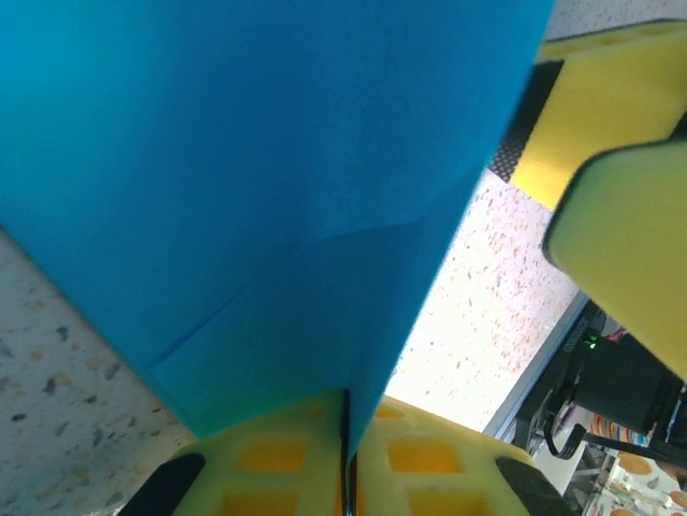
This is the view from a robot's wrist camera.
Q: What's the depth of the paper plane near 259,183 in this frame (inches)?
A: The paper plane near 259,183 sits about 3.0 inches away.
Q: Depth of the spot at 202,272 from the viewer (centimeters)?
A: Roughly 7.3 centimeters.
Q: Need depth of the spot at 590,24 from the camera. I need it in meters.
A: Looks like 0.181 meters.
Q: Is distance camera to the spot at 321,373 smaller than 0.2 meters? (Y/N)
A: Y
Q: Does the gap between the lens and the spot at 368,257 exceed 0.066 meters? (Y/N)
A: Y
